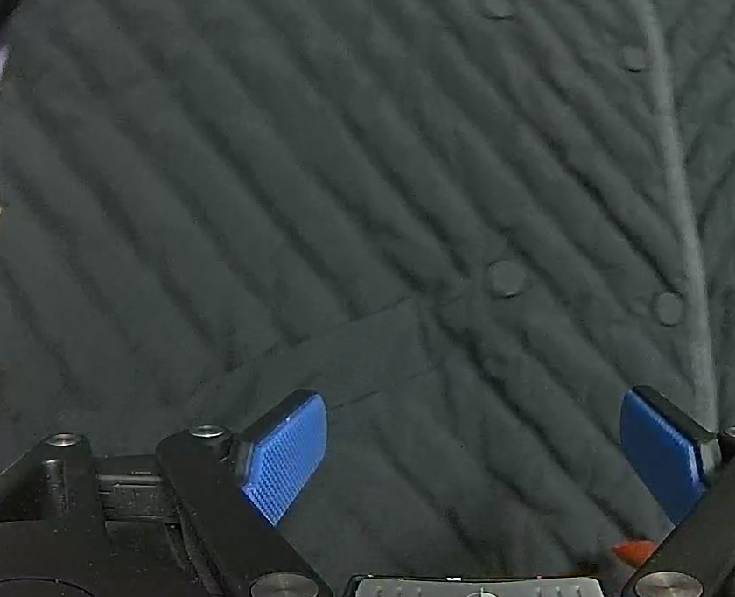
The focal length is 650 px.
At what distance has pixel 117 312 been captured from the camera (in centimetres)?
21.3

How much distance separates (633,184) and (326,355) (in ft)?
0.492

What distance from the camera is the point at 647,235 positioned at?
0.256m

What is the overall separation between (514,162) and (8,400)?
20.9 cm

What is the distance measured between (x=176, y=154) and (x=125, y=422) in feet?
0.307

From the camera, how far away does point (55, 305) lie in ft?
0.682

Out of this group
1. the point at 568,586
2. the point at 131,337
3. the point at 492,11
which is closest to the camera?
the point at 568,586

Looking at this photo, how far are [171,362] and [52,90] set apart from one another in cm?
11.2

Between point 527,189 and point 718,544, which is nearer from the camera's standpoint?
point 718,544

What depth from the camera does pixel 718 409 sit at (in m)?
0.246

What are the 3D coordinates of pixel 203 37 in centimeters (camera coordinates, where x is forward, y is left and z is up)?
(23.1, 6.5, 9.7)

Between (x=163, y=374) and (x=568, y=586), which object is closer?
(x=568, y=586)

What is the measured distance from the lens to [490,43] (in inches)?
10.29

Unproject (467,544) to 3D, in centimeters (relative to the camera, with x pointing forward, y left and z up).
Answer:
(21.7, -3.3, -8.7)

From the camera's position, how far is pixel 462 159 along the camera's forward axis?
24.9cm

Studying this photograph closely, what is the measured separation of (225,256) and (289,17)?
98mm

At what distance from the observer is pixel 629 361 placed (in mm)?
241

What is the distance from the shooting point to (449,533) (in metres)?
0.217

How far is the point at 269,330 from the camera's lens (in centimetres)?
22.2

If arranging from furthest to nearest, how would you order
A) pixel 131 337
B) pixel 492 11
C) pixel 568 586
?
pixel 492 11 > pixel 131 337 > pixel 568 586

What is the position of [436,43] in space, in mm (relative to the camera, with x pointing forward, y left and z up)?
(255, -27, 105)

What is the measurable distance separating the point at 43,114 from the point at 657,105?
0.878 ft

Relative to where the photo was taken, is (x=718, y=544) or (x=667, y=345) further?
(x=667, y=345)
